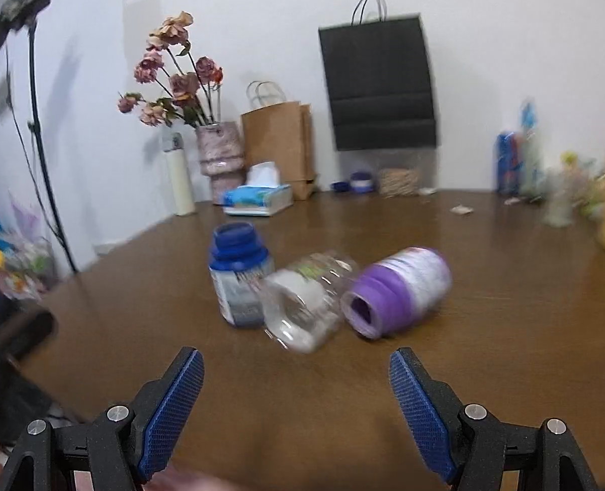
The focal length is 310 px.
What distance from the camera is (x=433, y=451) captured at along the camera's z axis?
0.216 feet

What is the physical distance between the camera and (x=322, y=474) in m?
0.15

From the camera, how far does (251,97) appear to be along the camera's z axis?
2.733ft

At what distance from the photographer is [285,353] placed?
268 mm

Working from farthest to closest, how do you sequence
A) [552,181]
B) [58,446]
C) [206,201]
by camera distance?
[206,201] > [552,181] > [58,446]

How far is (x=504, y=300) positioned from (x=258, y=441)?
0.29 metres

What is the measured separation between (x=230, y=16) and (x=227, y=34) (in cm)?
6.2

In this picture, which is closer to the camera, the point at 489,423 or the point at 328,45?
the point at 489,423

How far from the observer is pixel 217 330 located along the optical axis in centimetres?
31.1

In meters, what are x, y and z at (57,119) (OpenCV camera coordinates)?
(-1.199, -0.655, 1.076)

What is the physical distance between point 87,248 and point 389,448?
1.67m

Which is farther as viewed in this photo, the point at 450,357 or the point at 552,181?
the point at 552,181

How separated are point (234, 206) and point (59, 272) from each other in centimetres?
162.6

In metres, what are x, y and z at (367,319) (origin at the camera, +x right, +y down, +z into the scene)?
(0.058, 0.065, 0.264)

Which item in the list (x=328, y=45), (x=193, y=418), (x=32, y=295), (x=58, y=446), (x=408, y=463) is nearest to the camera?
(x=58, y=446)

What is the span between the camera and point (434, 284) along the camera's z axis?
0.27 metres

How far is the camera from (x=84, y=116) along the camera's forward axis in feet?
3.37

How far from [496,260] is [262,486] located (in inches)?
15.69

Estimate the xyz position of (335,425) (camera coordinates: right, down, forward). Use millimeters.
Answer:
(24, 124, 188)

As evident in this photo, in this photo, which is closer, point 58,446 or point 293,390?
point 58,446

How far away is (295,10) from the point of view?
2.269 ft

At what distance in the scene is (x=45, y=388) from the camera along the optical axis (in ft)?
0.74

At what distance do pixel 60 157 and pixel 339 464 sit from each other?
170.6 cm
